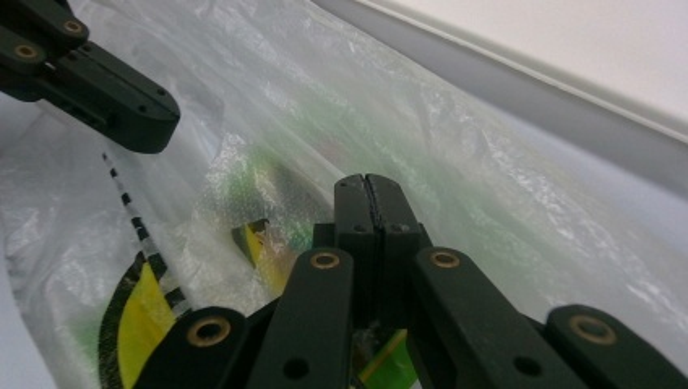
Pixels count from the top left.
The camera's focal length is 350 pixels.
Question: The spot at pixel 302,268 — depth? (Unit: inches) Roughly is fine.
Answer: 3 inches

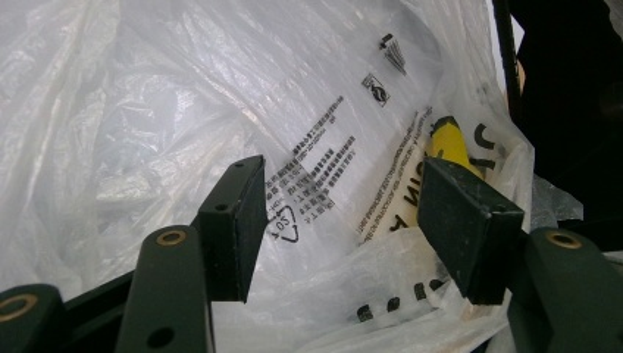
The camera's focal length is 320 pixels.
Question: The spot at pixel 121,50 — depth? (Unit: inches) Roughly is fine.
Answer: 5 inches

